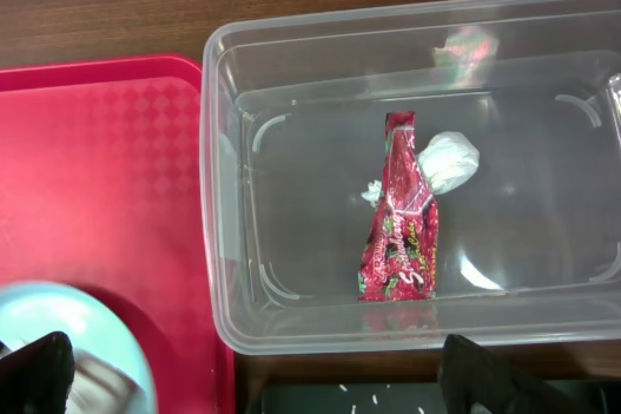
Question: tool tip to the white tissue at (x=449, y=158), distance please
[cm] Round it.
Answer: The Euclidean distance from the gripper fingertips to the white tissue at (x=449, y=158) is 23 centimeters.

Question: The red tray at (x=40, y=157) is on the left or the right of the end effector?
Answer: Compared with the jaws, the red tray at (x=40, y=157) is off to the left.

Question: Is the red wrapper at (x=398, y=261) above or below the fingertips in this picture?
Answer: The red wrapper at (x=398, y=261) appears above the fingertips in the picture.

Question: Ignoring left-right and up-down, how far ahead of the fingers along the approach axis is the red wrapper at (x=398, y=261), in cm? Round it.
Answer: To be level with the red wrapper at (x=398, y=261), the gripper must still advance 16 centimeters.

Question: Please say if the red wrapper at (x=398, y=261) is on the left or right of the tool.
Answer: To grasp the red wrapper at (x=398, y=261), the jaws have to slide right.

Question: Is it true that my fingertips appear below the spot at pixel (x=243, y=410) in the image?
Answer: No.

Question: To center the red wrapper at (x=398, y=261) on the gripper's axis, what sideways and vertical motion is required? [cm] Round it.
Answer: The sideways and vertical offset from the gripper's axis to the red wrapper at (x=398, y=261) is 10 centimeters to the right and 7 centimeters down.

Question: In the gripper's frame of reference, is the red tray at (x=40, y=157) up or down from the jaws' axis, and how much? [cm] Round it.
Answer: The gripper's vertical error to the red tray at (x=40, y=157), expressed in its own frame, is 2 centimeters down.

